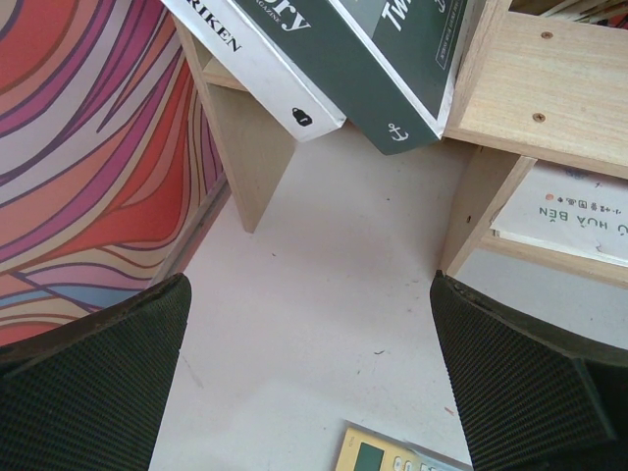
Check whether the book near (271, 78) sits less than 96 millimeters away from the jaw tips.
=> no
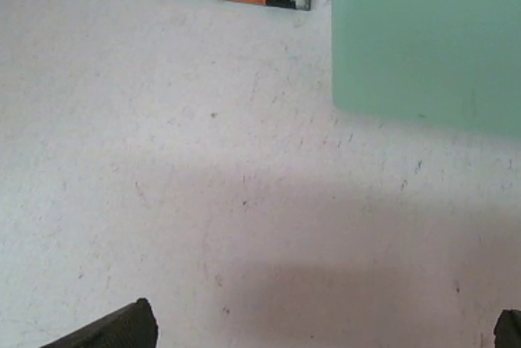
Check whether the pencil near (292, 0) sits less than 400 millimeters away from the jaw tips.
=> yes
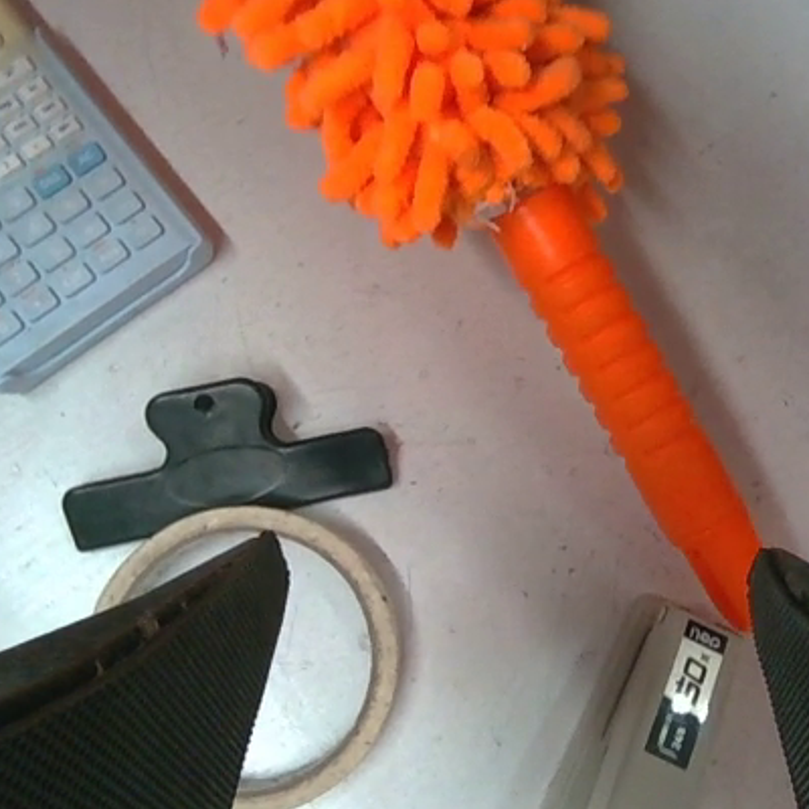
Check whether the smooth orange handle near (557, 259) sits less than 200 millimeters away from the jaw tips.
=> yes
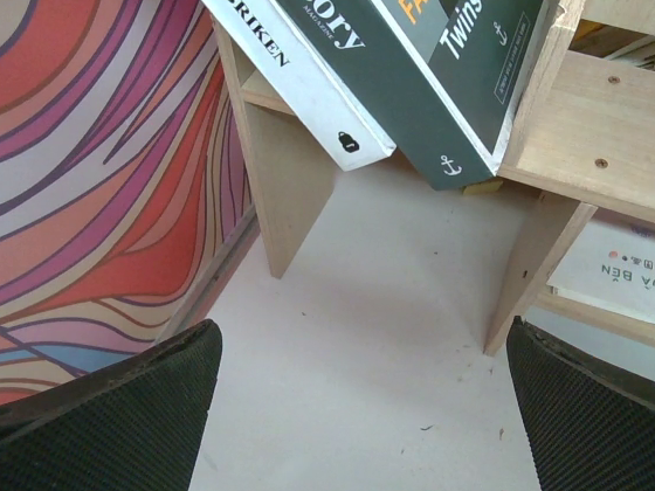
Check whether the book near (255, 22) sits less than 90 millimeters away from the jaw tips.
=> no
